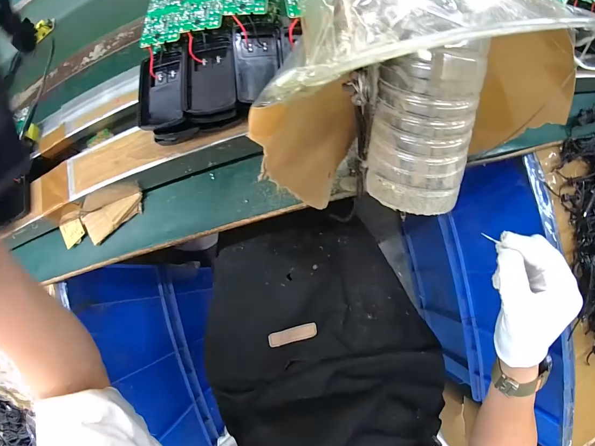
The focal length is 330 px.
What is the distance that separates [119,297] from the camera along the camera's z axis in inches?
20.57

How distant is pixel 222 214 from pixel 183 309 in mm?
507

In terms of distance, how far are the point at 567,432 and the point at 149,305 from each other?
2.585 feet

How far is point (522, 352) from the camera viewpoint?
0.213 m

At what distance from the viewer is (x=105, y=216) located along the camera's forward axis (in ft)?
1.096

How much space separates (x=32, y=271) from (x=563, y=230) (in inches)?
27.40

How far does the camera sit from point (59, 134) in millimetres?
303

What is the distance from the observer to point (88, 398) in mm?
215

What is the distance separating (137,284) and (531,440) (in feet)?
2.309

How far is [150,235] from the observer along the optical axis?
340 mm

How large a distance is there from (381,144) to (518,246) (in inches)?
5.14

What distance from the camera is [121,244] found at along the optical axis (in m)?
0.341

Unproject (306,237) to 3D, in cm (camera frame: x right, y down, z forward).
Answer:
(1.3, 2.0, 46.1)

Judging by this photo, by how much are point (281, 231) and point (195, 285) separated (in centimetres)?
47.1

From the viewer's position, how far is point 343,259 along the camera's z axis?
481 millimetres

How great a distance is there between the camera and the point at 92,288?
0.438m

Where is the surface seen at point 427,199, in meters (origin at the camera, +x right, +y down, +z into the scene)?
(0.081, -0.015, 0.193)

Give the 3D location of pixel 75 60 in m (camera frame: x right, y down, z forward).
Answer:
(-0.347, -0.252, 0.381)
